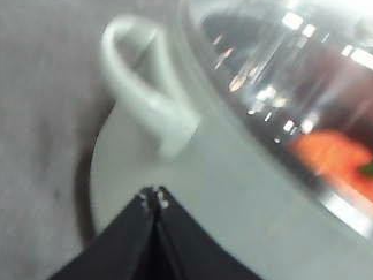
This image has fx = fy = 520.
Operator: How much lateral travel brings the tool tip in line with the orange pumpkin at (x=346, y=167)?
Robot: 10.8 centimeters to the right
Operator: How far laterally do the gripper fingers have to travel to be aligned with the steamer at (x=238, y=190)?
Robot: 3.5 centimeters to the right
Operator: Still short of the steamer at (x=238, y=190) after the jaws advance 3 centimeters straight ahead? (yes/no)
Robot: Yes
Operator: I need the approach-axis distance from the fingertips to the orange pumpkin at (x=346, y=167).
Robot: Approximately 14.8 centimeters
